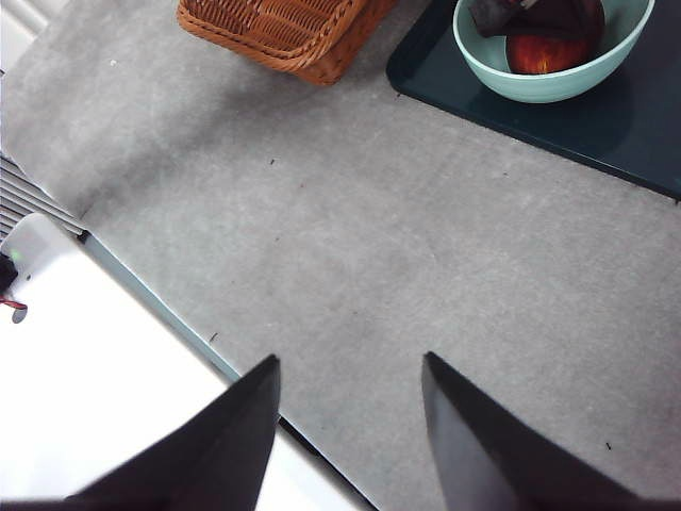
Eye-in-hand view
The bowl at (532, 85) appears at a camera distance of 29.9 cm.
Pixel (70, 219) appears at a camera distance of 48.7 cm.
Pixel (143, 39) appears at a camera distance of 56.0 cm.
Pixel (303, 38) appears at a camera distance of 45.1 cm.
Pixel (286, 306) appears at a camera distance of 35.9 cm.
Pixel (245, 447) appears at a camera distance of 9.3 cm.
